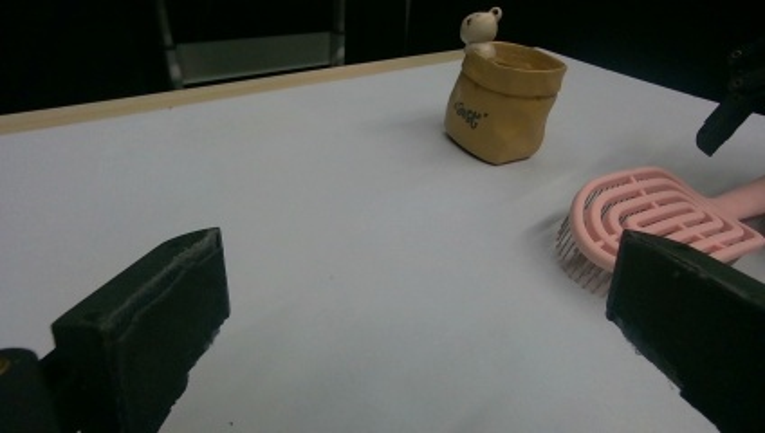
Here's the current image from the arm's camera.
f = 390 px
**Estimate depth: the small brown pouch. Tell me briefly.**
Looks like 28.0cm.

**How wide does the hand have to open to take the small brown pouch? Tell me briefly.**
roughly 7.5cm

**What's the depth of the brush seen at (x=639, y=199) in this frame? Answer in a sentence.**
The depth is 23.1cm.

